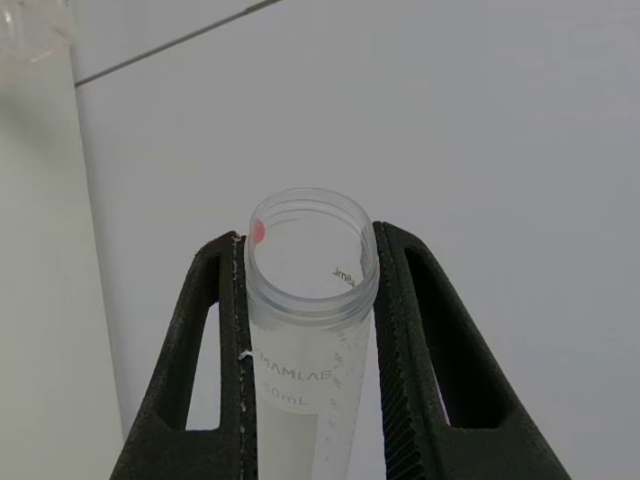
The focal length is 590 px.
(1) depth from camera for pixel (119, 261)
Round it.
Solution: 43 centimetres
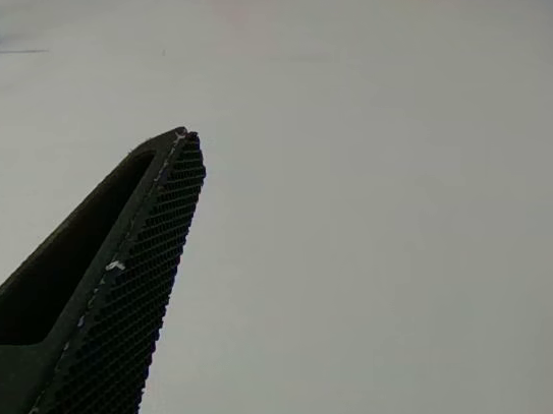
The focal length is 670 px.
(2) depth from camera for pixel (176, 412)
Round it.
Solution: 25 centimetres
